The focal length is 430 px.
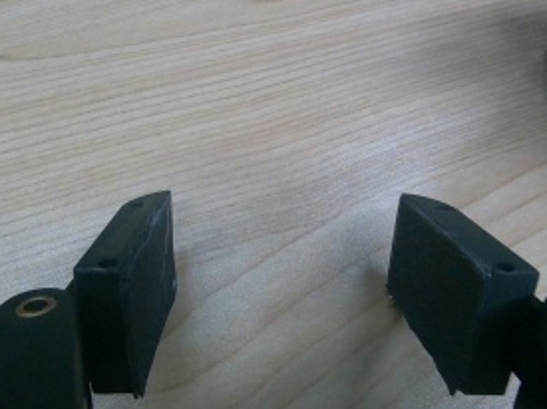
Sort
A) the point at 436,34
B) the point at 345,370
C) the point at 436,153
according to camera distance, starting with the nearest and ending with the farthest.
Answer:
the point at 345,370, the point at 436,153, the point at 436,34

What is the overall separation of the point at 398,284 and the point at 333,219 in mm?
25

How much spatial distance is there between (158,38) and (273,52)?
40mm

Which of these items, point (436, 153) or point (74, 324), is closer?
point (74, 324)

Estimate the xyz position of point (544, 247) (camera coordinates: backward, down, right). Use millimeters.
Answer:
(-116, 11, 70)

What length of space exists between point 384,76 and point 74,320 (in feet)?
0.399

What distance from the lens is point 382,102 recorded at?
5.46 inches

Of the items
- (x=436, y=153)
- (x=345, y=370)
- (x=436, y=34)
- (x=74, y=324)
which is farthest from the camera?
(x=436, y=34)

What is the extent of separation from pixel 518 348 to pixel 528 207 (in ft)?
0.227

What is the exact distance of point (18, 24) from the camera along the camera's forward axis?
14.8 cm

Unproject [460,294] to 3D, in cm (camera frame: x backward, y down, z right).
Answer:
(-6.9, 1.4, 2.9)

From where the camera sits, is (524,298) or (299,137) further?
(299,137)

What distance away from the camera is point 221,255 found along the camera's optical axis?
0.110 metres

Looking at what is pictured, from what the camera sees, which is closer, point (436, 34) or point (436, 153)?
point (436, 153)

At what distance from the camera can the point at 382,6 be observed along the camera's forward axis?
163 mm

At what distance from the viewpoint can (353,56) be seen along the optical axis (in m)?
0.149

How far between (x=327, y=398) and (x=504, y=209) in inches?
2.79

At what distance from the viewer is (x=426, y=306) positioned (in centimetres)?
8.0

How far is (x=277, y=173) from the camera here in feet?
0.404

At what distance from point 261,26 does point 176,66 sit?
3.5cm

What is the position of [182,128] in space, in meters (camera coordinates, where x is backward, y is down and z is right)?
(-0.129, -0.023, -0.028)

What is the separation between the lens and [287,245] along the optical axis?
0.368ft

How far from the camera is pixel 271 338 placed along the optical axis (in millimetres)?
100
